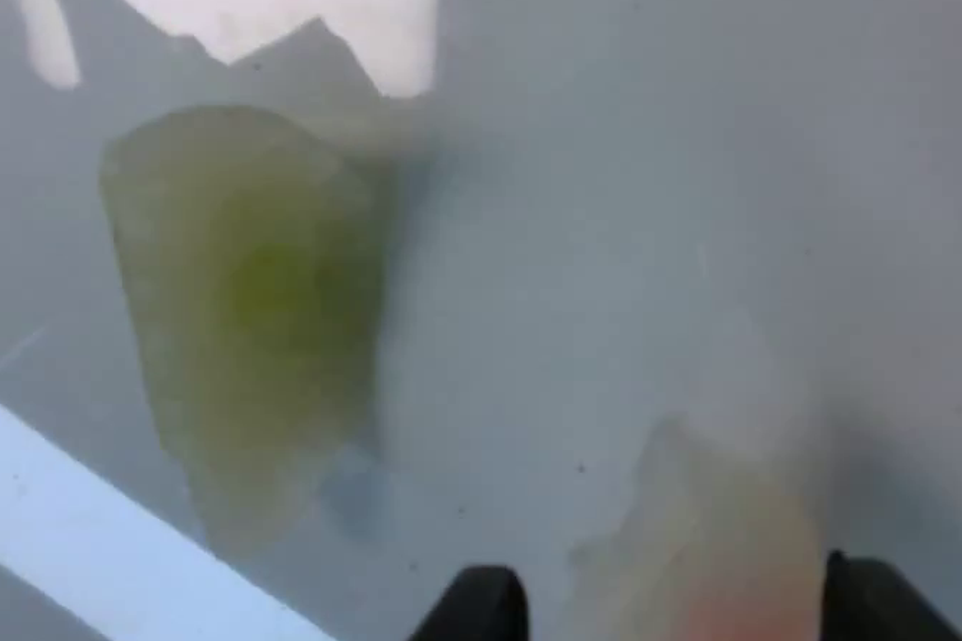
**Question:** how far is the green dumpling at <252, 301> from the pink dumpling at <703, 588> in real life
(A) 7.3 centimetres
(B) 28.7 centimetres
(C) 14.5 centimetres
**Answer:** A

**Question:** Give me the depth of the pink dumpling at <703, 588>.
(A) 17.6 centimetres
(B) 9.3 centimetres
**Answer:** A

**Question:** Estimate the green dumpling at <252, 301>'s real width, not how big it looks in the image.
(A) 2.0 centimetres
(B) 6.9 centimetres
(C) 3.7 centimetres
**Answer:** C

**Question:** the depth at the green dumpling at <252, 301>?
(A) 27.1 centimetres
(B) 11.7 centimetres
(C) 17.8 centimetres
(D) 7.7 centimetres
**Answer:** C

